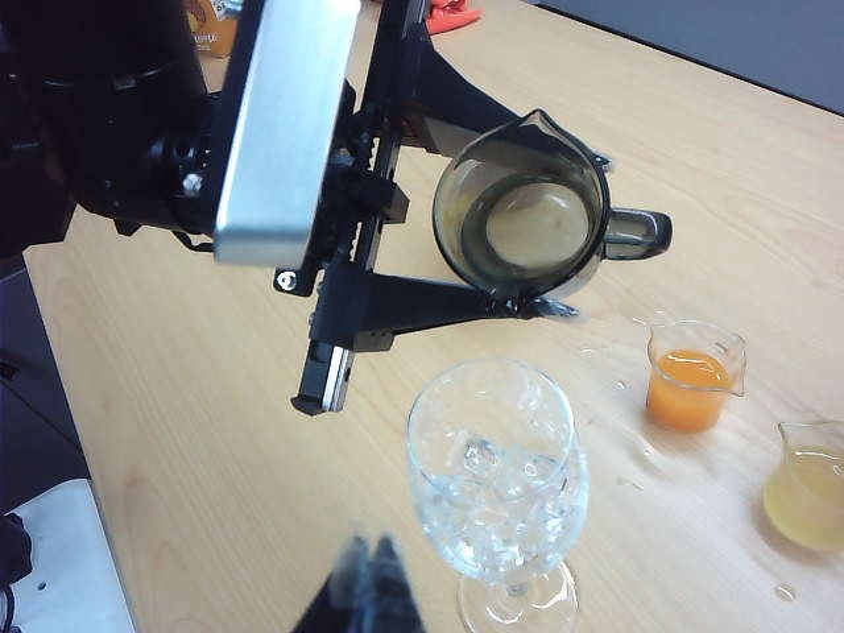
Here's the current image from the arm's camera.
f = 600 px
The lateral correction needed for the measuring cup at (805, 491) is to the right.
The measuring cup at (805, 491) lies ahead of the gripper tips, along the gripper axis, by 8 in.
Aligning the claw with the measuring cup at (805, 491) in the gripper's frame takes 9 in to the right and 8 in down.
